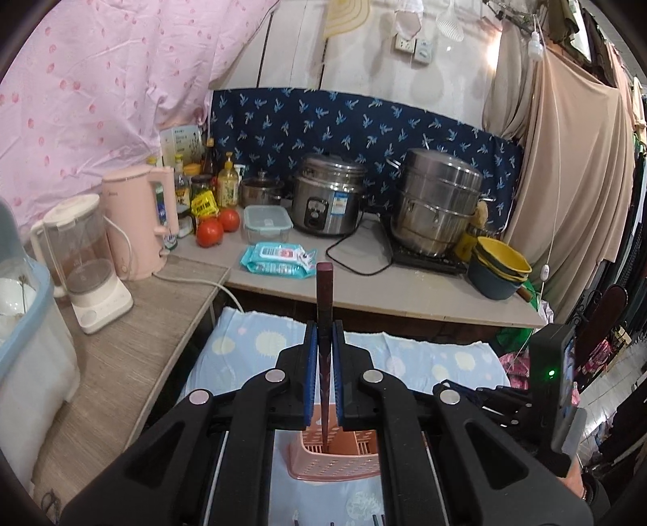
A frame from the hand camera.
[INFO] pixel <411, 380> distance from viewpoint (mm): 431
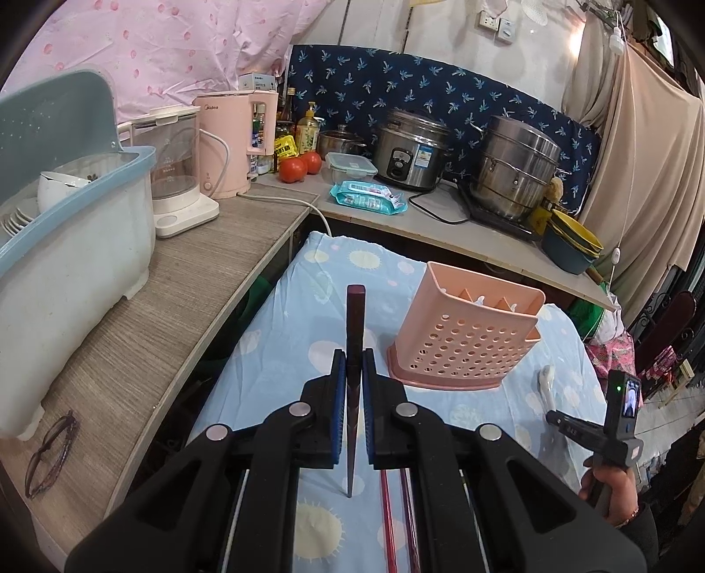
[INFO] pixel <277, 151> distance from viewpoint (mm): 836
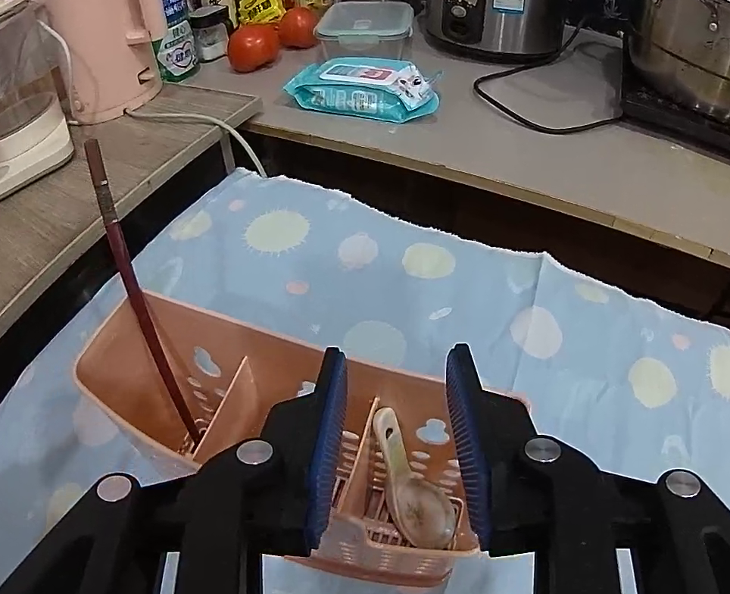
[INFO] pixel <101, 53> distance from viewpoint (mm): 482
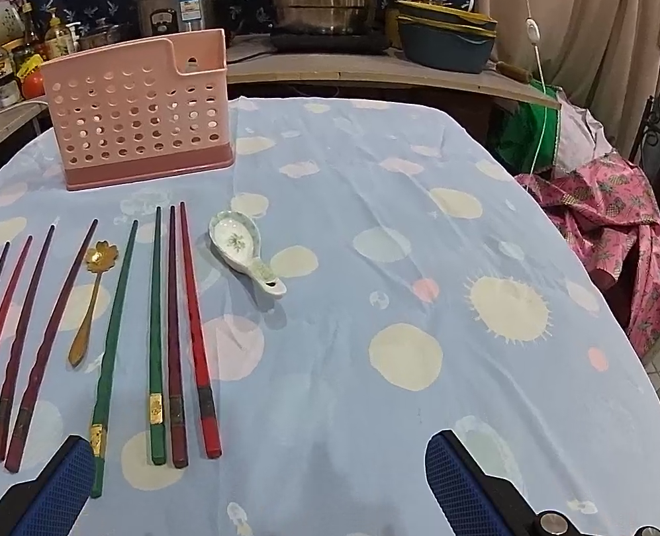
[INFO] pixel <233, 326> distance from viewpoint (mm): 242
